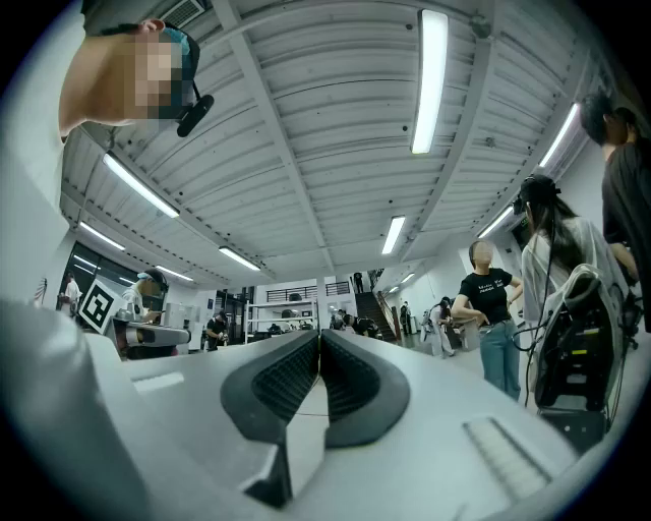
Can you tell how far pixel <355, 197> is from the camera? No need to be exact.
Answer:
approx. 219 centimetres
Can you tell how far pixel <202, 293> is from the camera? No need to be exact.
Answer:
approx. 529 centimetres
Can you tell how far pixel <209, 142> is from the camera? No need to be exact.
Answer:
approx. 116 centimetres
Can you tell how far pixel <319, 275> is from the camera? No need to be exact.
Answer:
approx. 457 centimetres
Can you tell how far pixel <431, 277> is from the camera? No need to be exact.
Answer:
approx. 422 centimetres
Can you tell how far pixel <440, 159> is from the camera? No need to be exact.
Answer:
approx. 155 centimetres
